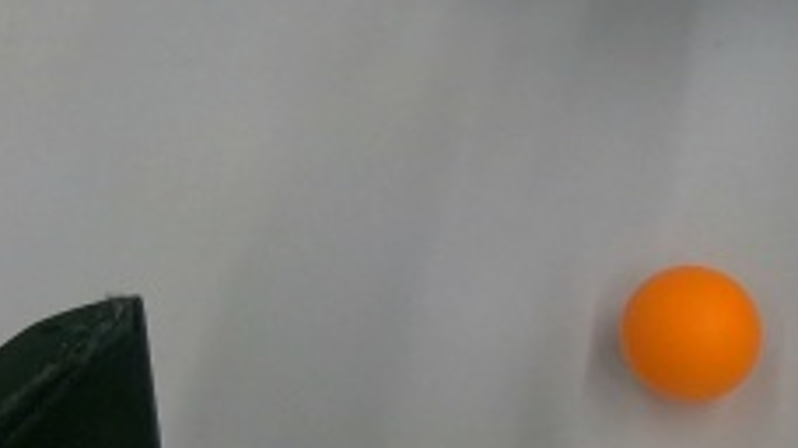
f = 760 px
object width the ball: 1.6 inches
